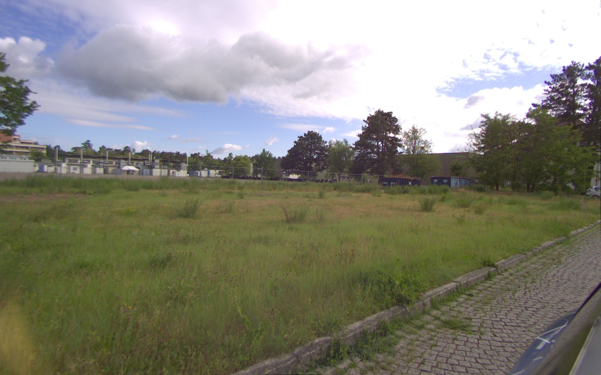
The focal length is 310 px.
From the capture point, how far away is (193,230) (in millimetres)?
6579

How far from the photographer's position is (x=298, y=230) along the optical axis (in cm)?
825

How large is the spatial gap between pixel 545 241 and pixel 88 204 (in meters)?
14.4

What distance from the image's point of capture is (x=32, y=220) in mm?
7499

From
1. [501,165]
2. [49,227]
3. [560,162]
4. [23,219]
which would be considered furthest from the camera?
[501,165]

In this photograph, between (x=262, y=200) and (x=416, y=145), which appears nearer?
(x=262, y=200)

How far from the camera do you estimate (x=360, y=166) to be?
249ft

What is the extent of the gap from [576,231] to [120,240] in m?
13.0

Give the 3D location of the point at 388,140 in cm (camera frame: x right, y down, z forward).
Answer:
(2275, -1039, 7678)

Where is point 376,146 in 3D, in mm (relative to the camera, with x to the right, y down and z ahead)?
(19357, -8785, 75474)

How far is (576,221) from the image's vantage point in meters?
11.5

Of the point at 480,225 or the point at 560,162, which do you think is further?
the point at 560,162

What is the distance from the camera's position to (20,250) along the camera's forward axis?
5.15m

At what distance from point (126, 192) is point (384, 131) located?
225ft

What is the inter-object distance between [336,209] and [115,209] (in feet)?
27.0

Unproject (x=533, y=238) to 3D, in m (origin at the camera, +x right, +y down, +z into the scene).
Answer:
(5.88, 1.31, 7.72)

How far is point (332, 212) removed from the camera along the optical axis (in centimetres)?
1211

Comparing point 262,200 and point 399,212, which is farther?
point 262,200

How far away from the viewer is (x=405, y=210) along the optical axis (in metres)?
14.6

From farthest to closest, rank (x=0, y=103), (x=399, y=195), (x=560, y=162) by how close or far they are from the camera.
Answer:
1. (x=560, y=162)
2. (x=399, y=195)
3. (x=0, y=103)

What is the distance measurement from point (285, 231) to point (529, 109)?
4048cm

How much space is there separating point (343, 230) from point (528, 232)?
5.07m

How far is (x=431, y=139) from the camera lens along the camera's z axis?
72642 millimetres
